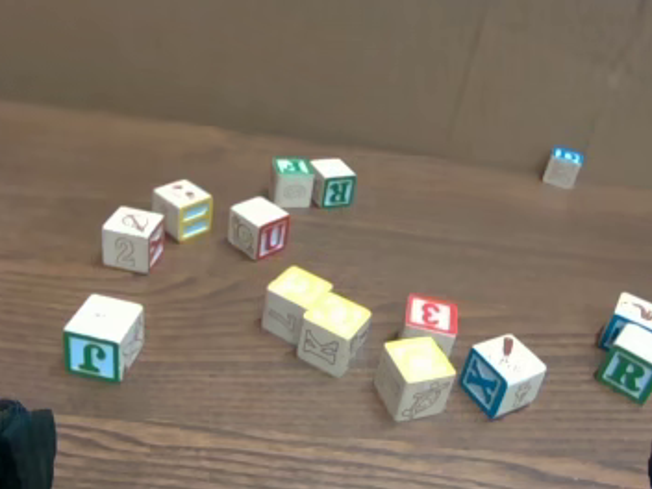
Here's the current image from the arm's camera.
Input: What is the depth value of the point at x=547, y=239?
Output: 51.6 centimeters, roughly.
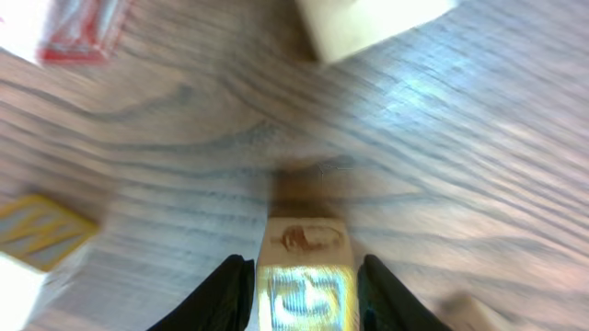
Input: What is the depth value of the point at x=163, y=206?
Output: 11.9 centimeters, roughly.
